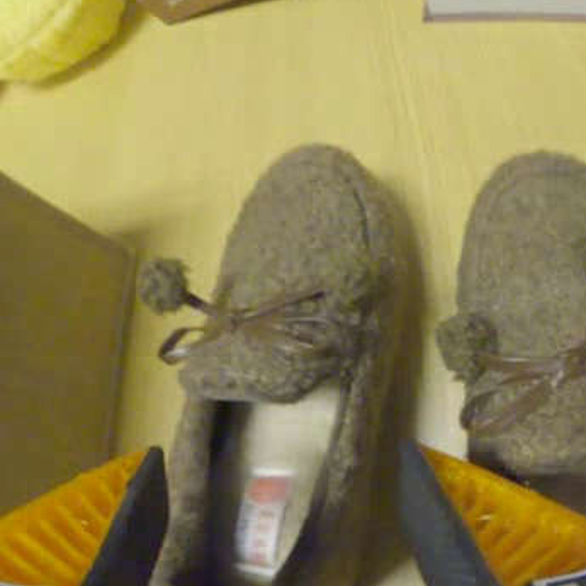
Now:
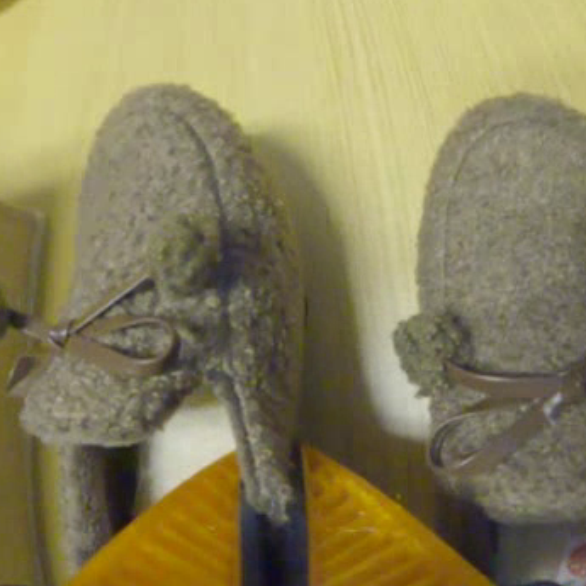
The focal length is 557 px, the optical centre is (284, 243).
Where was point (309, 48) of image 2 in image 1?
[372, 113]
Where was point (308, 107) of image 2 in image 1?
[370, 164]
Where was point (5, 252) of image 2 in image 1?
[105, 276]
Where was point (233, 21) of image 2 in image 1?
[307, 88]
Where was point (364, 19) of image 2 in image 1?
[418, 89]
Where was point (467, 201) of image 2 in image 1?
[492, 233]
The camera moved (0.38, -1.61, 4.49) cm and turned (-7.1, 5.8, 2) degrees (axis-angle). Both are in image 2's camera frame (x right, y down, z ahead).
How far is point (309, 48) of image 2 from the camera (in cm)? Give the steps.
In image 1: (372, 113)
Lens distortion: too large to triangulate
Depth ~ 25.8 cm
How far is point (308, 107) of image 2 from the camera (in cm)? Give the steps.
In image 1: (370, 164)
Lens distortion: too large to triangulate
Depth ~ 24.5 cm
